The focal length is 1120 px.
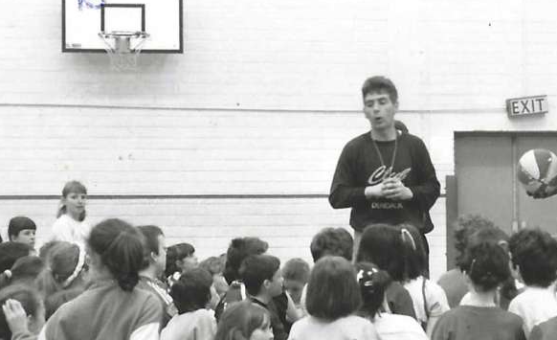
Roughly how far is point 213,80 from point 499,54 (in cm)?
297

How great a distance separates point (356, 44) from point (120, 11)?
2381 mm

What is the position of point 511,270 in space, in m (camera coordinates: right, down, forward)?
(1.02, 0.44, 4.89)

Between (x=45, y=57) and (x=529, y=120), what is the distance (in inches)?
195

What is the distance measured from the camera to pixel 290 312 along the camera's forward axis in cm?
574

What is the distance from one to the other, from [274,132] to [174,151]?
3.33 ft

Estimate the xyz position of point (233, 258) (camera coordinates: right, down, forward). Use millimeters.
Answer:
(-243, 482, 6145)

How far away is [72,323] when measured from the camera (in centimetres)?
390

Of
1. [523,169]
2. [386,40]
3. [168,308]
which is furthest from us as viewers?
[386,40]

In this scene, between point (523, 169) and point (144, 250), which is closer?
point (144, 250)

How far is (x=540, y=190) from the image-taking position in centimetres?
670

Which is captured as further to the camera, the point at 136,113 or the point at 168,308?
the point at 136,113

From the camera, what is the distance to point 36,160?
10936 millimetres

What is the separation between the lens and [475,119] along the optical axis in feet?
38.0

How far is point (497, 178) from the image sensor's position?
11666mm

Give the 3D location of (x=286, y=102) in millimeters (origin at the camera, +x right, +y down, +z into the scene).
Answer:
(83, -684, 11312)

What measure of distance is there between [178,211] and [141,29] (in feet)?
5.94

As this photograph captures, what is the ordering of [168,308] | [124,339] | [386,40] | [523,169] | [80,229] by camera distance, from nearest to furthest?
[124,339], [168,308], [523,169], [80,229], [386,40]

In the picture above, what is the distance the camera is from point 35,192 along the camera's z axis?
10900 millimetres

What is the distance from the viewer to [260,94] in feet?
37.0

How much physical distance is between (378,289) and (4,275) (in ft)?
6.11

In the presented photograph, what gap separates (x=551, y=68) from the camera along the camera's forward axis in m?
11.6
